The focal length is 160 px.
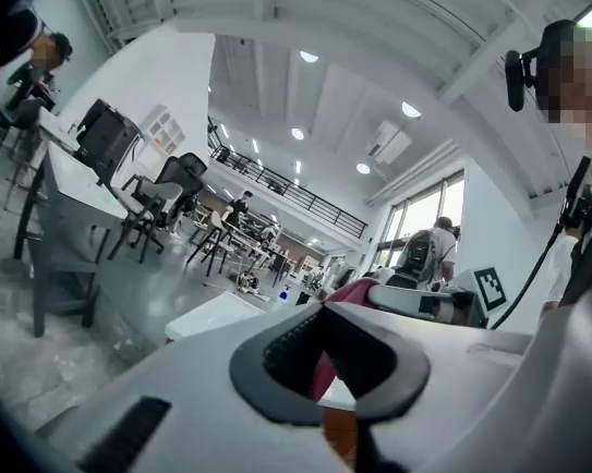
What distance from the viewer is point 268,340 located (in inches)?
2.79

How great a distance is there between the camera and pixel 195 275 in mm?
1827

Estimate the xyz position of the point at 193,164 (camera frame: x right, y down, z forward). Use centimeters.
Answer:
(-114.7, -76.8, 158.5)

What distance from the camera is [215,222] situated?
87.19 inches

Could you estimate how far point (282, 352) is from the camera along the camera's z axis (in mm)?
75

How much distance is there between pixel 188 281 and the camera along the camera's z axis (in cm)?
156.3

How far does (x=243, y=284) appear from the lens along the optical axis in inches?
95.19

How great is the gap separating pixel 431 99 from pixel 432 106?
67 millimetres

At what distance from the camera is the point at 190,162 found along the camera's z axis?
1.56 m

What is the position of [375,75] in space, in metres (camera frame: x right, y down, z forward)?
(0.644, -1.391, 0.924)

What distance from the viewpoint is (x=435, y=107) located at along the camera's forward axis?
2.828 ft

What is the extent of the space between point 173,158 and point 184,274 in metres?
1.23

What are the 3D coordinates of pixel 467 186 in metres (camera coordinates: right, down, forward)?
(3.337, -0.927, 2.104)

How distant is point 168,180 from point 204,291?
119.4 cm

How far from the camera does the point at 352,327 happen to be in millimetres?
79
